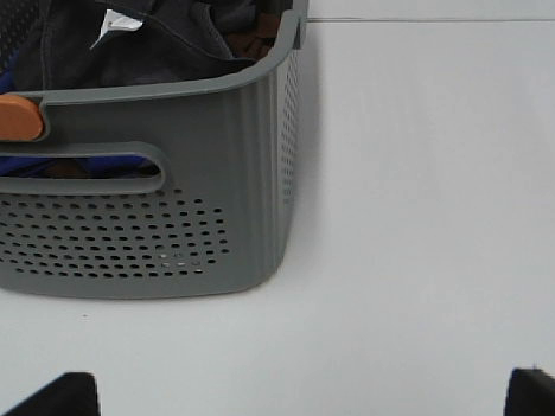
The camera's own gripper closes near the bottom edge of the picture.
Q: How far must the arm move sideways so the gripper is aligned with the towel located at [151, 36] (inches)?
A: left: 4.1 inches
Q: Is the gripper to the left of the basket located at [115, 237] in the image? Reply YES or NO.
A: NO
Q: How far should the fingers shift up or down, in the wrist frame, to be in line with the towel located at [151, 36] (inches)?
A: up: 2.8 inches
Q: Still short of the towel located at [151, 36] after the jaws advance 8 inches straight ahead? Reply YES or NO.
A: YES
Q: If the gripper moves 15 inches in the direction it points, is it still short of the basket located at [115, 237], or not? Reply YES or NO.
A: NO
